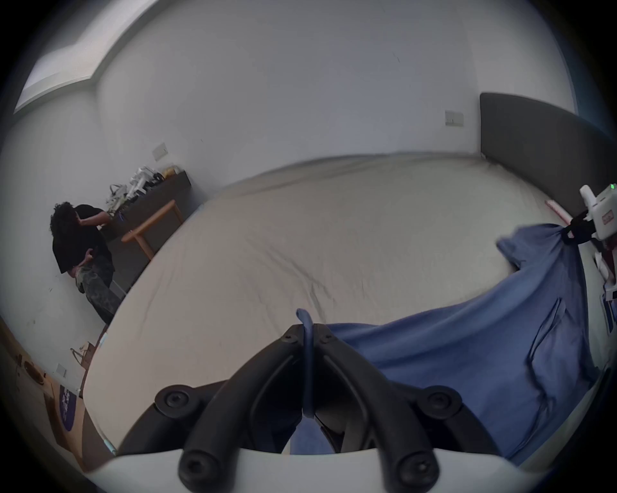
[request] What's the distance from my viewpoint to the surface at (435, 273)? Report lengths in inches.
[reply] Roughly 11.7 in
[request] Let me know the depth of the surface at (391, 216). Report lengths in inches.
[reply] Roughly 18.6 in
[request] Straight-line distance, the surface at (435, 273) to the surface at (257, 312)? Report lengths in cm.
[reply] Roughly 35.3 cm
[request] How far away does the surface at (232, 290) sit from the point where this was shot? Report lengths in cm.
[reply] Roughly 38.5 cm
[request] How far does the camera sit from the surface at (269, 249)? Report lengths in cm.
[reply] Roughly 47.5 cm
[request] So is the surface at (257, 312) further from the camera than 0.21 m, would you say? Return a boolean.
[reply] True
